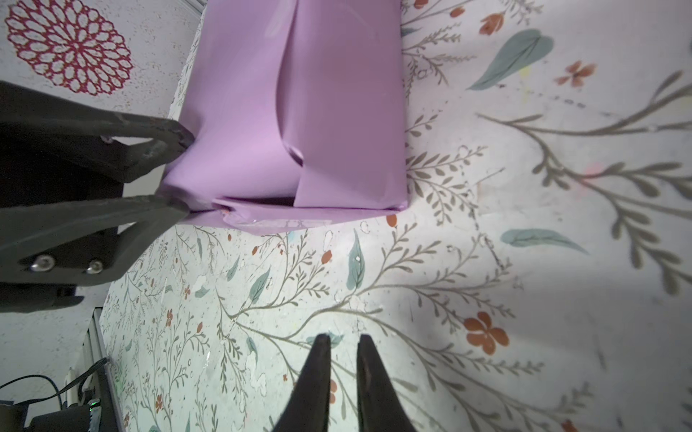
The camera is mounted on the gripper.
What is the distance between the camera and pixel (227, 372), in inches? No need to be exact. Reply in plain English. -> The range from the camera to pixel (227, 372) is 8 inches.
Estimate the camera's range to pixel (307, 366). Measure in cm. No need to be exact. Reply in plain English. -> Pixel (307, 366) lies at roughly 8 centimeters from the camera.
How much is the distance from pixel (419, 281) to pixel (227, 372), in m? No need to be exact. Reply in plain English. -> The direct distance between pixel (419, 281) and pixel (227, 372) works out to 0.17 meters.
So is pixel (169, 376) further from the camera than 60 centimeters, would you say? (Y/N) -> N
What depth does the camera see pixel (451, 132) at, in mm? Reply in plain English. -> Relative to the camera, pixel (451, 132) sits at a depth of 122 millimeters.
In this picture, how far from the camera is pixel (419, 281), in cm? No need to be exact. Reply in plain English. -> The camera sees pixel (419, 281) at a depth of 12 centimeters.
